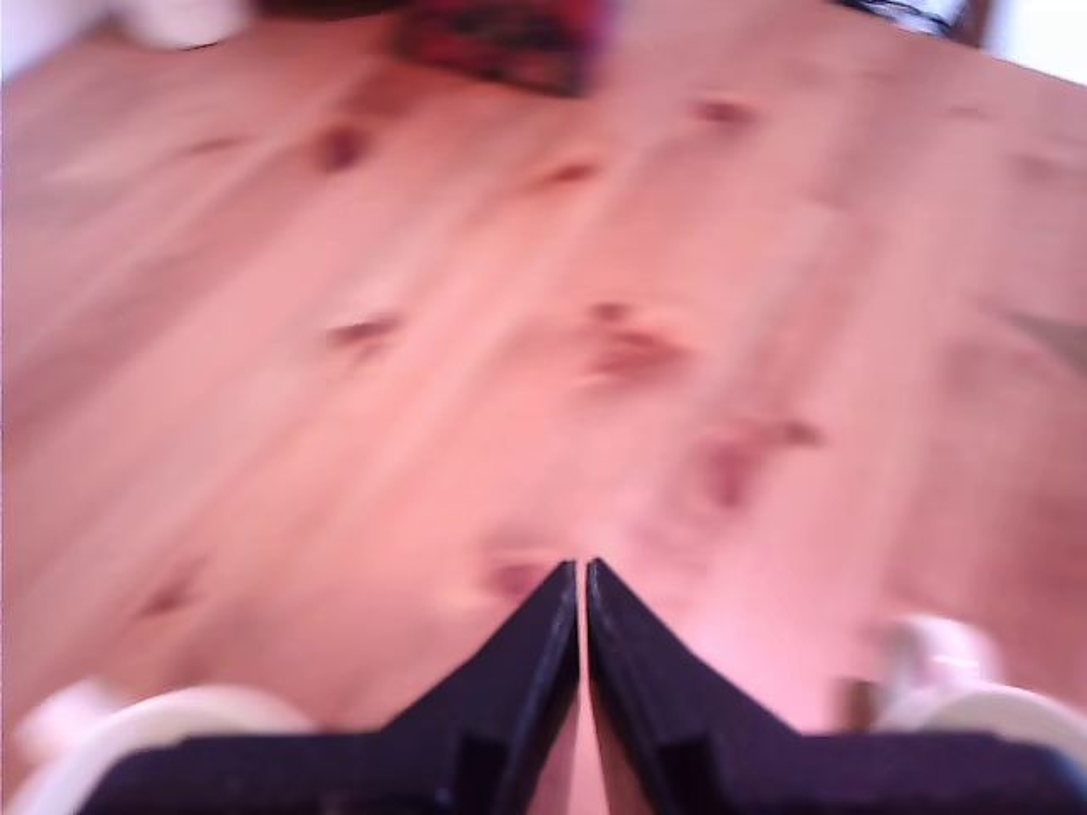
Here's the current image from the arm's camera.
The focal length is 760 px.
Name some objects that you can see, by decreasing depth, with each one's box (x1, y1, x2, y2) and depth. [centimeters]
1. red patterned box: [397, 0, 613, 95], 45.5 cm
2. white cup: [875, 615, 1087, 773], 22.8 cm
3. white cup: [10, 681, 314, 815], 21.6 cm

